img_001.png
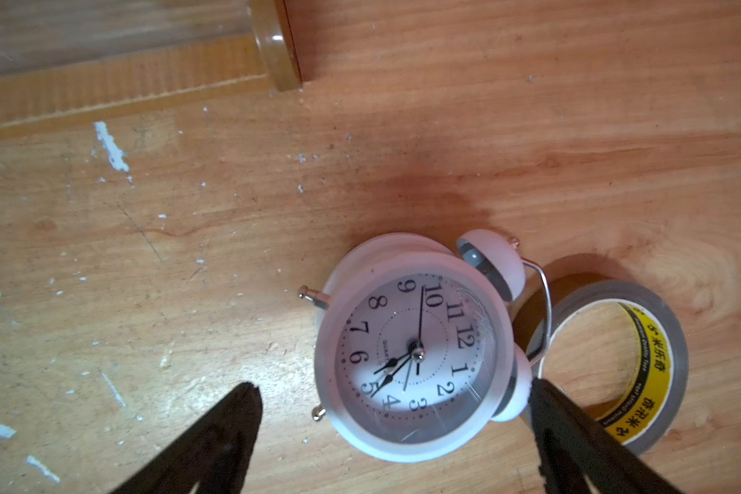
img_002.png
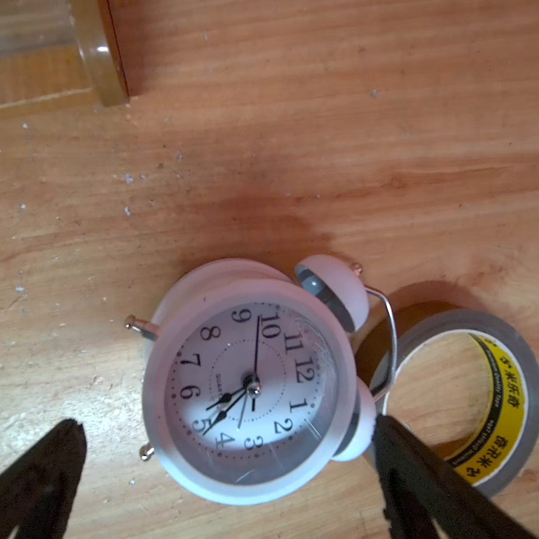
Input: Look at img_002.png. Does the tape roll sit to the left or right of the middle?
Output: right
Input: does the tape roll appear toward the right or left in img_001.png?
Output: right
